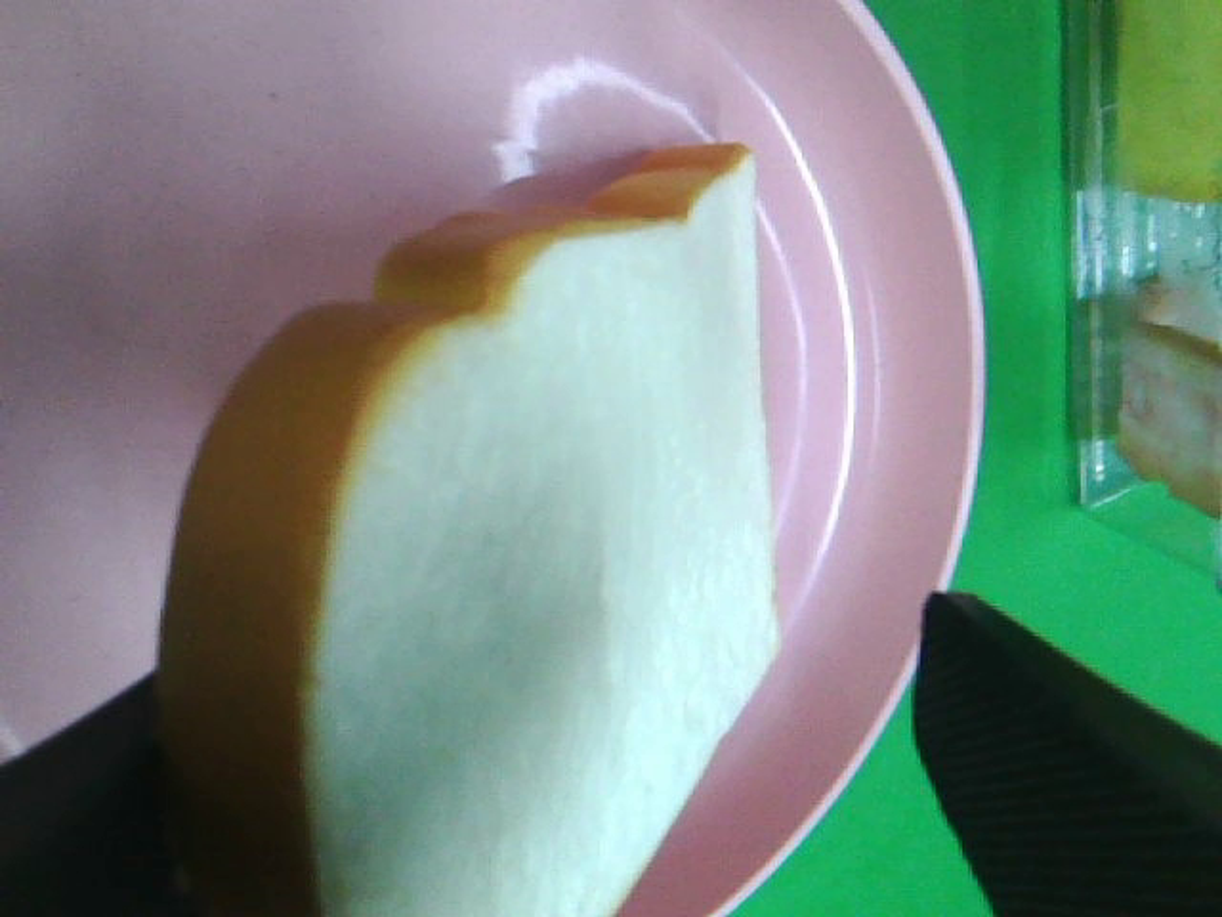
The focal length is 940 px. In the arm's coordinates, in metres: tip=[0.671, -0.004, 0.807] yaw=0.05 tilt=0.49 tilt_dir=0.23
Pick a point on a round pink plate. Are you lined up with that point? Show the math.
Round pink plate: pixel (218, 161)
Spot straight below the gripper: (606, 664)
Offset right in the image ≈ -0.033 m
Offset up in the image ≈ 0.060 m
Image right, in the arm's axes = (cos(yaw), sin(yaw)) = (cos(0.05), sin(0.05)) = (0.999, 0.050)
Image up, in the arm's axes = (-sin(yaw), cos(yaw)) = (-0.050, 0.999)
Move = offset right * image right + offset up * image up = -0.033 * (0.999, 0.050) + 0.060 * (-0.050, 0.999) = (-0.036, 0.058) m
New position = tip + move = (0.671, -0.004) + (-0.036, 0.058) = (0.635, 0.054) m
Length of the move = sqrt((-0.036)^2 + 0.058^2) = 0.068 m
Lined up (within 0.02 m)? 0.068 >= 0.02, so no
